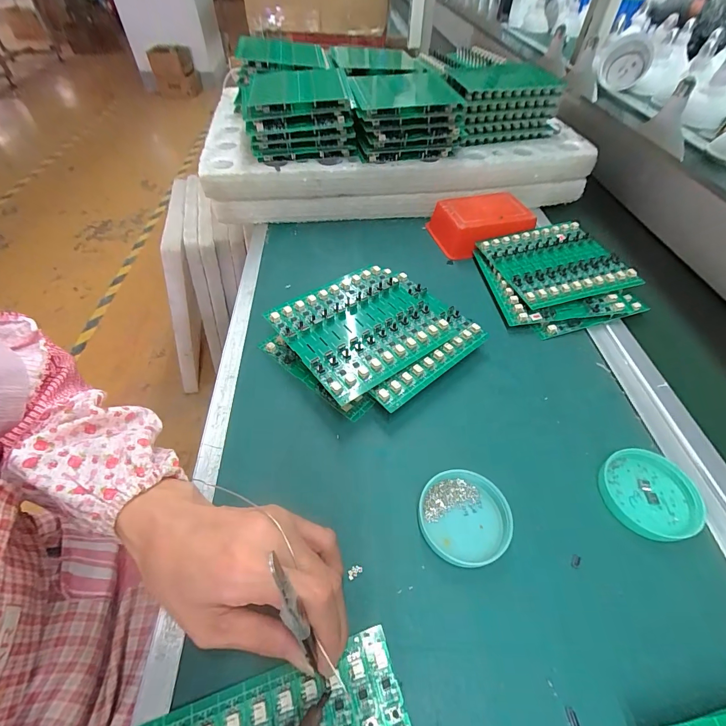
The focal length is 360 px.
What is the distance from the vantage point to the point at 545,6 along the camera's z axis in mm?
1793

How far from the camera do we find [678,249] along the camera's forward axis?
50.1cm

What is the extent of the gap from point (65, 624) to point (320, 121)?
1.928ft

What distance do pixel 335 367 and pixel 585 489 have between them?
0.22 m

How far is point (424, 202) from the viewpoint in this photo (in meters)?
0.53

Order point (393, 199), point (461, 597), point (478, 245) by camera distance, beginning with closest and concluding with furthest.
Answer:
point (461, 597), point (478, 245), point (393, 199)

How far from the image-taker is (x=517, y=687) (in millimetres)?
211

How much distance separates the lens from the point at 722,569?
0.25 metres

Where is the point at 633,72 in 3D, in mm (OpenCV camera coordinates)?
(748, -805, 1005)

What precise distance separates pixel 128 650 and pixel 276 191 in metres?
0.53

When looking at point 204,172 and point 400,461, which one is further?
point 204,172

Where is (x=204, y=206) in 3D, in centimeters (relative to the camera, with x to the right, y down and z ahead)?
(-41.5, -41.0, 95.0)

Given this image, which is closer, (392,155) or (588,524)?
(588,524)

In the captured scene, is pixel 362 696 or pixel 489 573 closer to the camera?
pixel 362 696

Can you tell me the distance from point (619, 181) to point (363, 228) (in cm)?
37.5

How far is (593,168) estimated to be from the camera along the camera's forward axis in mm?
529

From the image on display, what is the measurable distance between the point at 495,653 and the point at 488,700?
23 mm

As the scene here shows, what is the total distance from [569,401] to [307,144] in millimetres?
449

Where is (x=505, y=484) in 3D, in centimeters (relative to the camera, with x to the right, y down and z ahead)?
(11.2, 9.5, 28.5)

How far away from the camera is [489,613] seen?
0.23 meters

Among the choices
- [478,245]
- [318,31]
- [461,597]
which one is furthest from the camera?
[318,31]

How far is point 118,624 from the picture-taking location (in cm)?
31.6

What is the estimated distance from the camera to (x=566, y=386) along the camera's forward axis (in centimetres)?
35.0
